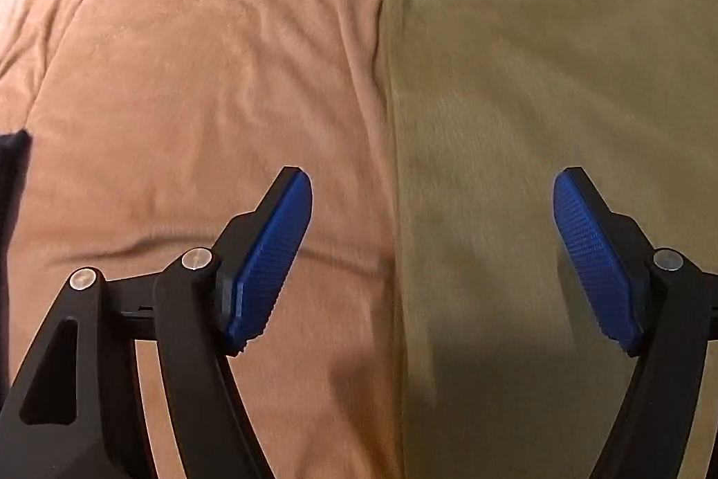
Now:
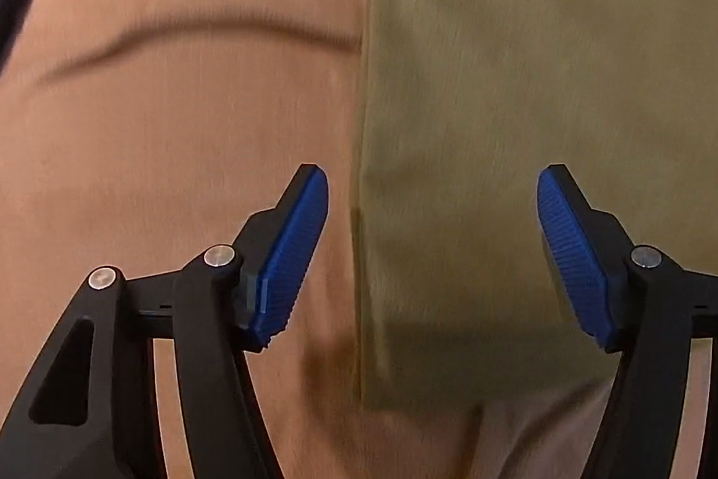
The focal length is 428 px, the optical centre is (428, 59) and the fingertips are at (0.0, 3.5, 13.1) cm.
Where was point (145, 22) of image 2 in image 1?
[158, 222]
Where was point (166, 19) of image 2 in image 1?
[179, 221]
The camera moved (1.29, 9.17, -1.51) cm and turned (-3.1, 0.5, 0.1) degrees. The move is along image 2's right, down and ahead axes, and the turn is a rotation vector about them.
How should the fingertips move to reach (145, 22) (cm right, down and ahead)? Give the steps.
In image 1: (158, 222)
Lens distortion: too large to triangulate
Depth by eye ≈ 19.0 cm
Right of the camera ≈ -14.9 cm
Down from the camera ≈ -1.9 cm
From the fingertips = (right, down, depth) − fingertips = (-14.9, -1.9, 19.0) − (0.0, 3.5, 13.1) = (-14.9, -5.4, 5.9) cm
Would closing now pinch that exact spot? no
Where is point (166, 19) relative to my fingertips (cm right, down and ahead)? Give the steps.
In image 1: (179, 221)
Lens distortion: too large to triangulate
Depth by eye ≈ 19.3 cm
Right of the camera ≈ -13.7 cm
Down from the camera ≈ -2.1 cm
From the fingertips = (right, down, depth) − fingertips = (-13.7, -2.1, 19.3) − (0.0, 3.5, 13.1) = (-13.7, -5.6, 6.2) cm
Would closing now pinch that exact spot? no
